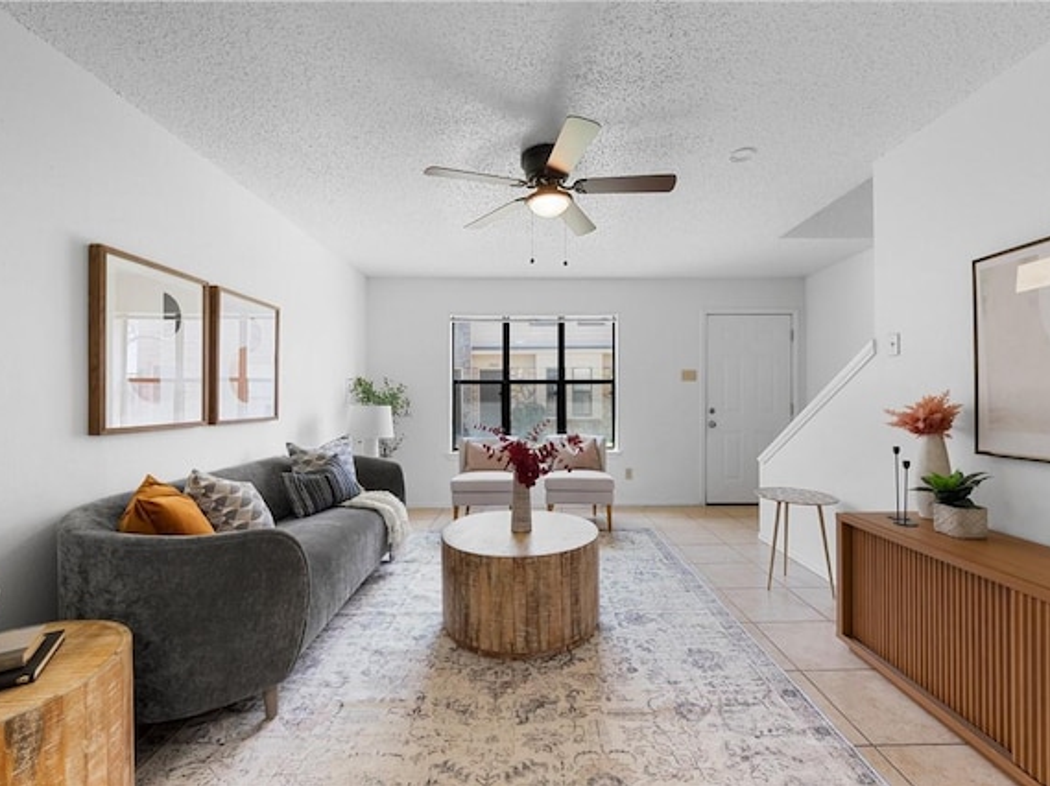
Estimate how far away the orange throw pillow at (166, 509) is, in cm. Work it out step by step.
Endpoints: (118, 526), (213, 528)
Real size ≈ 35.9 cm
Size in pixels = √((213 − 118)² + (528 − 526)²) = 95 px
Focal length ≈ 500 px
Depth = focal length × real size / size in pixels = 500 × 35.9 / 95 = 188.9 cm
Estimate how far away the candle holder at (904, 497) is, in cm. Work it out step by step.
Endpoints: (900, 460), (907, 526)
Real size ≈ 29.2 cm
Size in pixels = √((907 − 900)² + (526 − 460)²) = 66 px
Depth = focal length × real size / size in pixels = 500 × 29.2 / 66 = 221.2 cm
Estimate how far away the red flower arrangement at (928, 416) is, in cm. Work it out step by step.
Endpoints: (887, 423), (962, 407)
Real size ≈ 32.9 cm
Size in pixels = √((962 − 887)² + (423 − 407)²) = 77 px
Depth = focal length × real size / size in pixels = 500 × 32.9 / 77 = 213.6 cm
